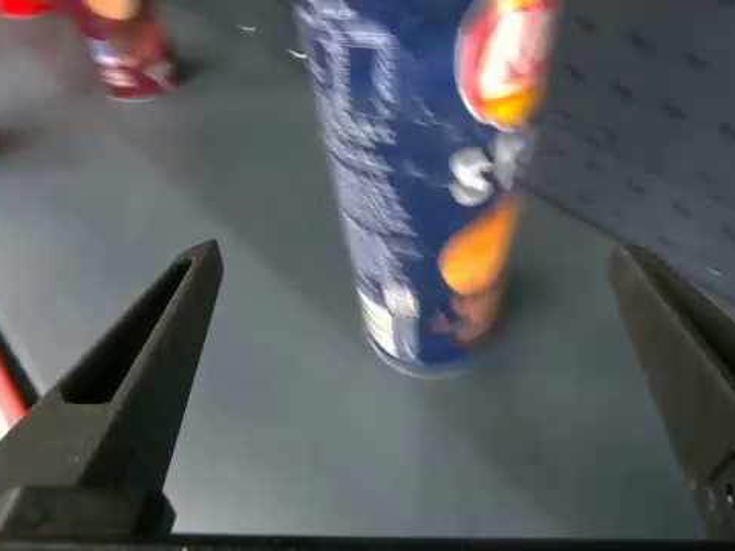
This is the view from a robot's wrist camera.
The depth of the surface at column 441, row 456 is 22.7 cm.
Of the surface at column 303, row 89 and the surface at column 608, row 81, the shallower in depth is the surface at column 608, row 81.
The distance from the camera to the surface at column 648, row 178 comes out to 25.6 cm.
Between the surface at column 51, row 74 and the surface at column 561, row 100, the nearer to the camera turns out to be the surface at column 561, row 100.
